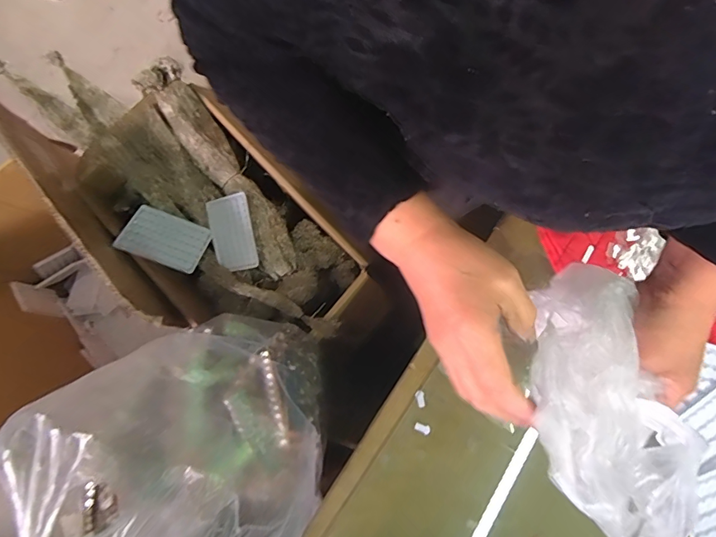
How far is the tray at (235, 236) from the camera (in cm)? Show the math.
Opposite edges: (225, 196), (240, 271)
Real span ≈ 13.5 cm
Span in the image = √((240 - 225)² + (271 - 196)²) = 76 px
Focal length ≈ 440 px
Depth = focal length × real span / span in the image = 440 × 13.5 / 76 = 78.2 cm
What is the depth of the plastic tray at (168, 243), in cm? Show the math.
Opposite edges: (125, 224), (203, 254)
Real span ≈ 14.4 cm
Span in the image = √((203 - 125)² + (254 - 224)²) = 84 px
Depth = focal length × real span / span in the image = 440 × 14.4 / 84 = 75.4 cm
